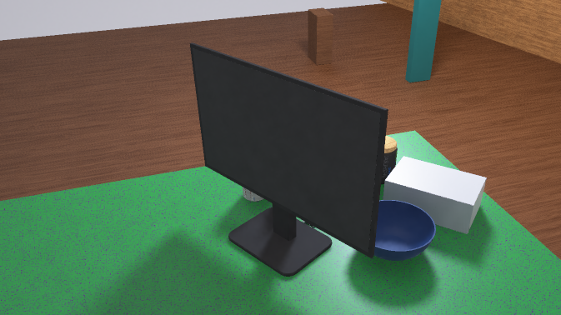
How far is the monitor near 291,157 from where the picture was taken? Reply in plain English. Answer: About 1.07 metres from the camera.
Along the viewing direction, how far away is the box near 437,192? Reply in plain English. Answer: The box near 437,192 sits about 1.24 metres away.
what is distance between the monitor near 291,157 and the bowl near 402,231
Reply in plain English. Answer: Best guess: 0.37 metres.
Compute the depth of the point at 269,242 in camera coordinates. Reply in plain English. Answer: Close to 1.21 metres.
